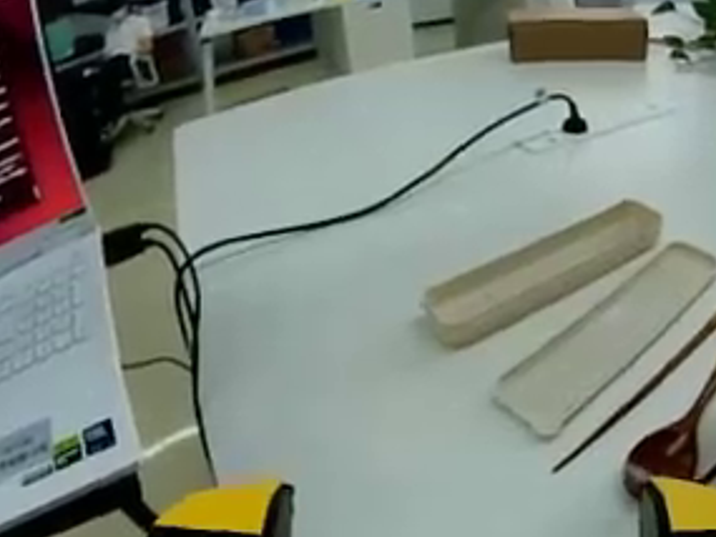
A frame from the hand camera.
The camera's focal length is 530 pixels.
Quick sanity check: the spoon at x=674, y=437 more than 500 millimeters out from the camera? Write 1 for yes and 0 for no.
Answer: 0
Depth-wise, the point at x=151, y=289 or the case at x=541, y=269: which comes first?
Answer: case at x=541, y=269
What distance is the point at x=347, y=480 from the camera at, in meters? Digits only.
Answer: 0.315
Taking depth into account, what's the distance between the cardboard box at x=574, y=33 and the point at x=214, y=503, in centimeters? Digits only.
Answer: 105.9
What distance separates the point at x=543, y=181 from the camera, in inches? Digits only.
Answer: 21.3
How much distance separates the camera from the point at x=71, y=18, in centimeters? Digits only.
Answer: 397.8
